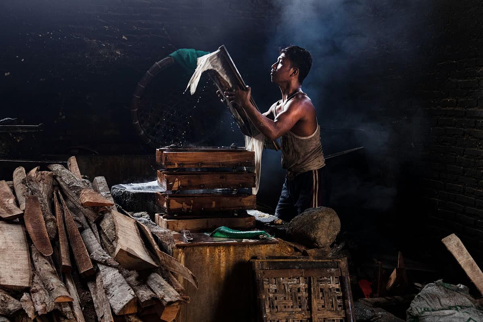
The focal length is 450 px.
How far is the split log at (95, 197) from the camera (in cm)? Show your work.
Opposite edges: (80, 202), (113, 202)
Real size ~ 22.7 cm
Size in pixels = 113 - 80 = 33 px
Distance from the camera = focal length * real size / size in pixels = 450 * 22.7 / 33 = 309.5 cm
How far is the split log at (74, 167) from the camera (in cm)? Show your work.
Opposite edges: (72, 156), (80, 179)
Real size ~ 24.5 cm
Size in pixels = sqrt((80 - 72)**2 + (179 - 156)**2) = 24 px
Distance from the camera = focal length * real size / size in pixels = 450 * 24.5 / 24 = 459.4 cm
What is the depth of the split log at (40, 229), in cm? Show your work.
Opposite edges: (27, 195), (44, 256)
Real size ~ 40.1 cm
Size in pixels = sqrt((44 - 27)**2 + (256 - 195)**2) = 63 px
Distance from the camera = focal length * real size / size in pixels = 450 * 40.1 / 63 = 286.4 cm
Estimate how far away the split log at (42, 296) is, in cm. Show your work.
Opposite edges: (33, 273), (53, 309)
Real size ~ 20.7 cm
Size in pixels = sqrt((53 - 33)**2 + (309 - 273)**2) = 41 px
Distance from the camera = focal length * real size / size in pixels = 450 * 20.7 / 41 = 227.2 cm
